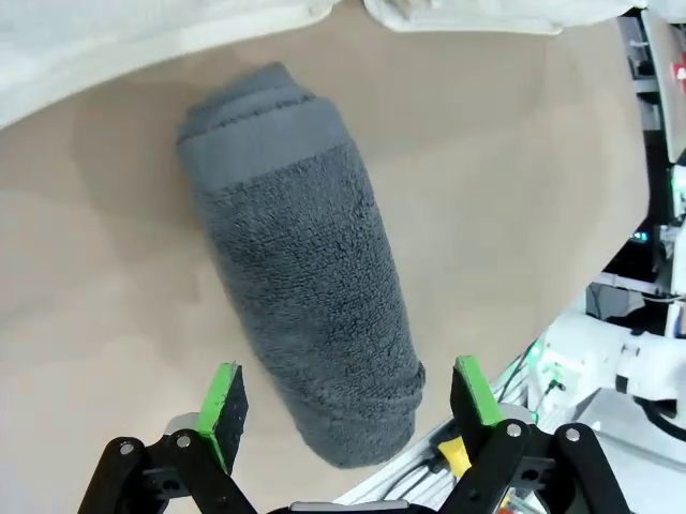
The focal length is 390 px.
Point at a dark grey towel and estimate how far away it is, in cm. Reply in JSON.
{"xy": [289, 214], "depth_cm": 14.8}
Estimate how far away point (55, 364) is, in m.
0.161
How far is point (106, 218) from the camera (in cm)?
17.0
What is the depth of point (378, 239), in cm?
16.8
